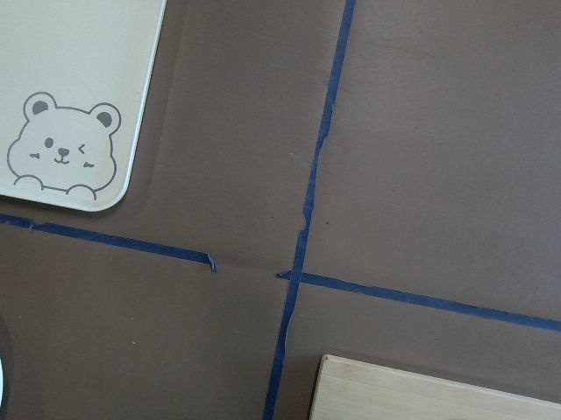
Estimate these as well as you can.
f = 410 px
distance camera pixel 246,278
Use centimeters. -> 40 centimeters
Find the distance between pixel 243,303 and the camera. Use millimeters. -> 399 millimeters
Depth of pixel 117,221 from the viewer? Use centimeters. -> 41 centimeters
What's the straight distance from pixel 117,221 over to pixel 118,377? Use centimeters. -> 15 centimeters
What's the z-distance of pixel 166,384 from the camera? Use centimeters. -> 40 centimeters
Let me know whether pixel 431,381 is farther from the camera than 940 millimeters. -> Nope
